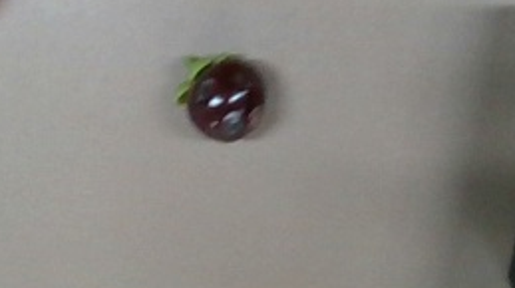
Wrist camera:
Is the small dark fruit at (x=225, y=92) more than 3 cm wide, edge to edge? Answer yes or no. yes
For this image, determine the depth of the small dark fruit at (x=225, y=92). approximately 54.0 cm
